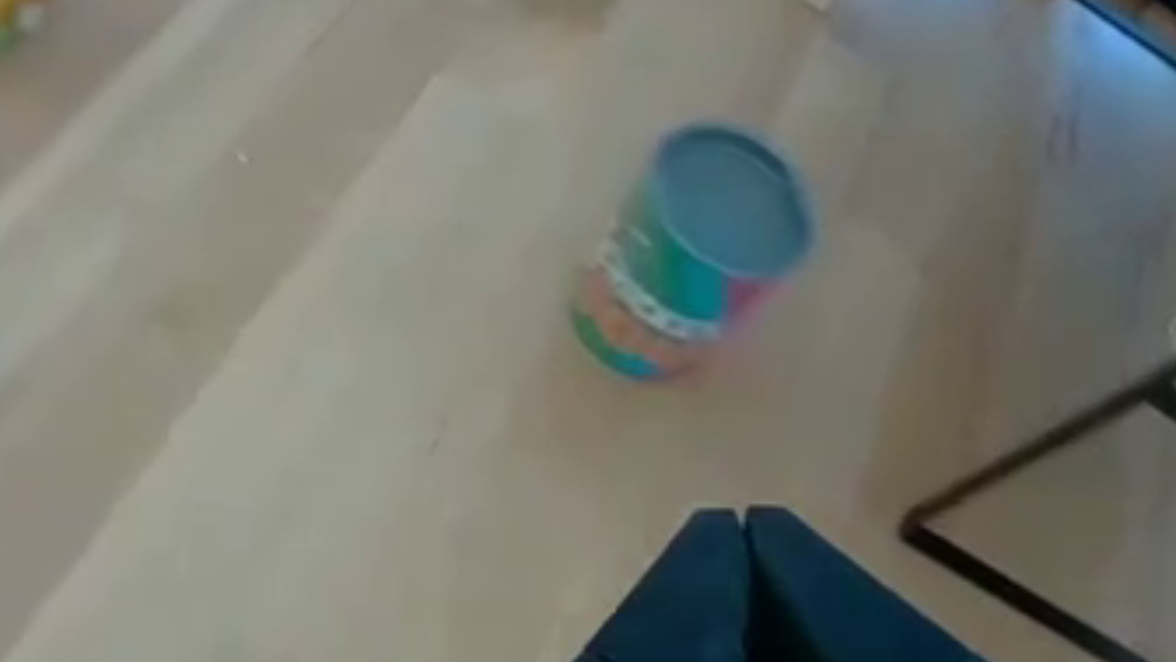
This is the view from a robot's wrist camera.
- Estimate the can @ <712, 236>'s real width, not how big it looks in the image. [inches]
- 2.3 inches
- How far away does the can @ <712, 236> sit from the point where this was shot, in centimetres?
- 39.2 centimetres
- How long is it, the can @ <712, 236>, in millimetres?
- 100 millimetres
